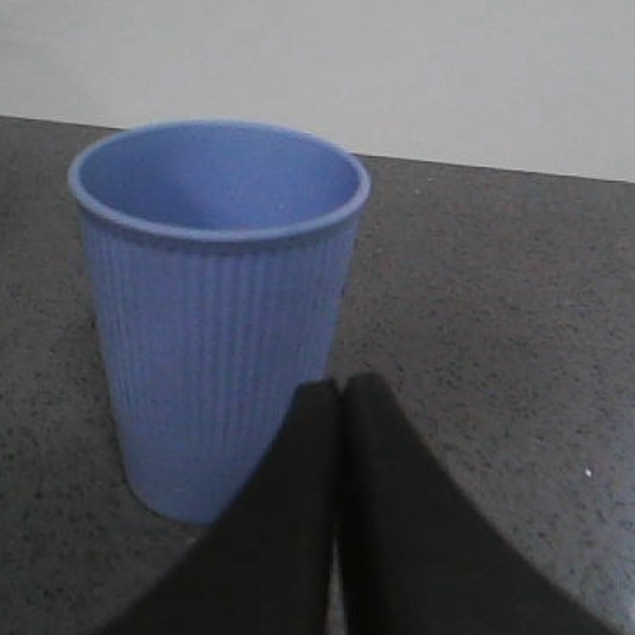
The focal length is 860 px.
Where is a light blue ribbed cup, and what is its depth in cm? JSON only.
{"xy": [248, 262], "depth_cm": 20.5}
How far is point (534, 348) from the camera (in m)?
0.367
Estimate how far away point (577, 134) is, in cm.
54.0
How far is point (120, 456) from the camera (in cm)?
28.6
